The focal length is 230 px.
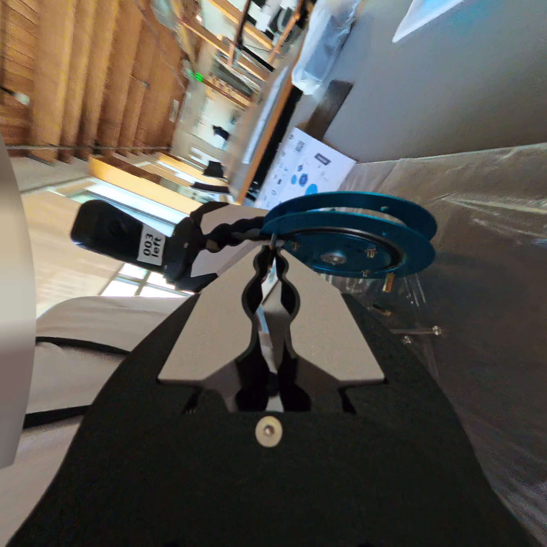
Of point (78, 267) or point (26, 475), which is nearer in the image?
point (26, 475)

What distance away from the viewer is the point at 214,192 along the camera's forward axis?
1.520 m

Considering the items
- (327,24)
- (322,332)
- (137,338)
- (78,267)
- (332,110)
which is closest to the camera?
(322,332)

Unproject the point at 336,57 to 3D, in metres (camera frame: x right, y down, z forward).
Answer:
(0.134, -0.461, 0.490)

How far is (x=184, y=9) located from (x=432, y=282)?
7779mm

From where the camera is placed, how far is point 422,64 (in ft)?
0.803

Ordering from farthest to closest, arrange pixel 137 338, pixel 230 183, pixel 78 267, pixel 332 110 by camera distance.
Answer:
1. pixel 78 267
2. pixel 230 183
3. pixel 332 110
4. pixel 137 338

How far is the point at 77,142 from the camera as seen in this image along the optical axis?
4089mm

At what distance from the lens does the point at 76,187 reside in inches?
141.99

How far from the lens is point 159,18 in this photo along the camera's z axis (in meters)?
4.749

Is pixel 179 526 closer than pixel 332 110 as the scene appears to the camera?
Yes

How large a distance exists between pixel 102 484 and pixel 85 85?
19.380 ft

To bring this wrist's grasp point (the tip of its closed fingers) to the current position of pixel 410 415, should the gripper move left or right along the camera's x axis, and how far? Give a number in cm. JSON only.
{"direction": "right", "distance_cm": 3.4}

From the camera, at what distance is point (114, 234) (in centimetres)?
20.7

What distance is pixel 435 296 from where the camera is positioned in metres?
0.159

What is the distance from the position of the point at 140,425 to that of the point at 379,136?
33.5 centimetres

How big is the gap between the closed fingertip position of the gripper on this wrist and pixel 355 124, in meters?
0.296

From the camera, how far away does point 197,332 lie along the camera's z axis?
7.8 centimetres

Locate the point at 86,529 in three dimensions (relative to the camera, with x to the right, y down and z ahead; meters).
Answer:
(-0.031, 0.042, 0.038)

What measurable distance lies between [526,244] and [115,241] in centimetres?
29.3

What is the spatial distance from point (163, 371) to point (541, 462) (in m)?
0.158

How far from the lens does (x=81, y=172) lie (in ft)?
12.816

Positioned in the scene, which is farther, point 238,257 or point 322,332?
point 238,257

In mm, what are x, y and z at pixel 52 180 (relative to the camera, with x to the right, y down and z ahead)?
(-3150, -1329, 3268)

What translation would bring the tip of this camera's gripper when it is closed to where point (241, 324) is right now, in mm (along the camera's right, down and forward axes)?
(-11, 33, -71)

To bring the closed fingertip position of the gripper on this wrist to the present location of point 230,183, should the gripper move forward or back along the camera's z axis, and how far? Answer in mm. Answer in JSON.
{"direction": "forward", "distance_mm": 1529}

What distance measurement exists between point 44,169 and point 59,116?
0.811 metres
